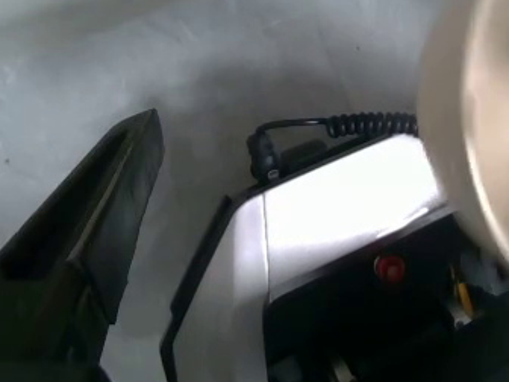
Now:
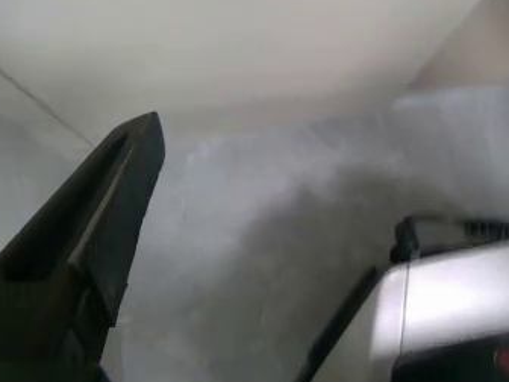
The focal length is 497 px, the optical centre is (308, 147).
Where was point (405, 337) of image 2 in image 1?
[272, 270]
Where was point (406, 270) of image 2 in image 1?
[262, 197]
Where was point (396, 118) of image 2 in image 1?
out of view
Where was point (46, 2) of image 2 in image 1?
out of view
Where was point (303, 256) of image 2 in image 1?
[167, 176]
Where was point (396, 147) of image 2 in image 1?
[254, 27]
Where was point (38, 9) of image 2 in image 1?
out of view
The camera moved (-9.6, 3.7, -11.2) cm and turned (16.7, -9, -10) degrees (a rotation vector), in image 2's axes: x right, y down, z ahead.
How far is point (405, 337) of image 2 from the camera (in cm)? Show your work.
Match in image 1: (272, 270)
Lens distortion: small
With the camera's turn undone = (272, 270) rotated by (-16.7, 9, 10) degrees = (314, 437)
Parallax in y = 437 - 337 = 100 px
Pixels from centre = 437 - 147 = 290 px
Depth = (focal length × move down - pixels from centre × move ahead) / parallax = (497 × 3.7 - 290 × (-11.2)) / 100 = (1838.9 - (-3248)) / 100 = 5086.9 / 100 = 50.9 cm
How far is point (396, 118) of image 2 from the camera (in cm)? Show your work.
Match in image 1: out of view, so can't triangulate
Estimated depth ≈ 81.5 cm
